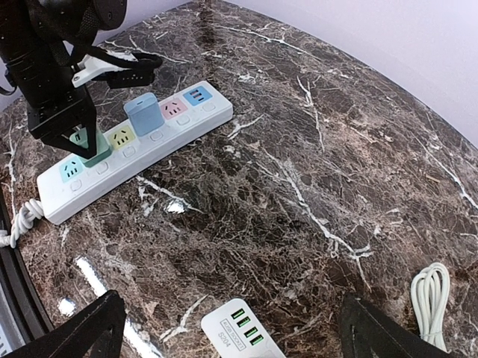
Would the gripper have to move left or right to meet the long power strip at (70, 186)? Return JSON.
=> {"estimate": "left"}
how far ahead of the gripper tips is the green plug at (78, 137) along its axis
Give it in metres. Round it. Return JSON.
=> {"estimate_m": 0.21}
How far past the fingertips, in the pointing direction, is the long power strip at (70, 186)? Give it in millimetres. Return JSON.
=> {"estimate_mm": 194}
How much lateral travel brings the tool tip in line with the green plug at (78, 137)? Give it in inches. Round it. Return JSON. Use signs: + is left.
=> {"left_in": 7}
